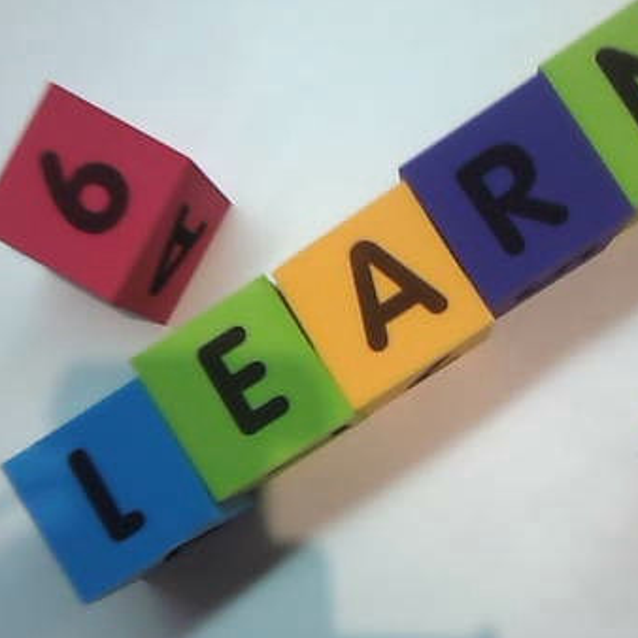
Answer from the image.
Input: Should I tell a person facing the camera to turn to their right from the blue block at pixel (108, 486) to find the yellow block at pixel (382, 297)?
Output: No
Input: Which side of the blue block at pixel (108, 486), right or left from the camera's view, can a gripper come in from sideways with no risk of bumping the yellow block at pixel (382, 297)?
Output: Left
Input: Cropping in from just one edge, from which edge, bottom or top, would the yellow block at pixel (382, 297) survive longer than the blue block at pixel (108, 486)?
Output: Bottom
